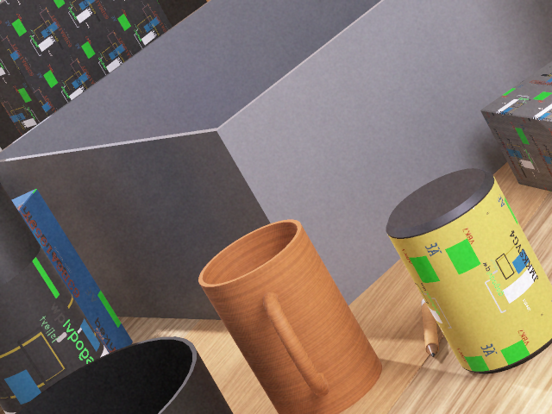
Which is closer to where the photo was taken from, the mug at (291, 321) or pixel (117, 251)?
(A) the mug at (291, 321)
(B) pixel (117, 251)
(A)
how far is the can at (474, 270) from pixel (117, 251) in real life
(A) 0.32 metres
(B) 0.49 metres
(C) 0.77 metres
(B)
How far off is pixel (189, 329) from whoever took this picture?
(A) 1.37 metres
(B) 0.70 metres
(A)
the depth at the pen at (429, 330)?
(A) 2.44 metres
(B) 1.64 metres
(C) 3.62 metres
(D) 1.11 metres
(D)
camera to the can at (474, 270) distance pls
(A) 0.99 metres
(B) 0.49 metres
(A)
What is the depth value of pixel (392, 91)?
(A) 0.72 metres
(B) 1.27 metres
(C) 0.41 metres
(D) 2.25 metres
(B)
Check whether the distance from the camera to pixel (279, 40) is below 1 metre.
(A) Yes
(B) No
(B)
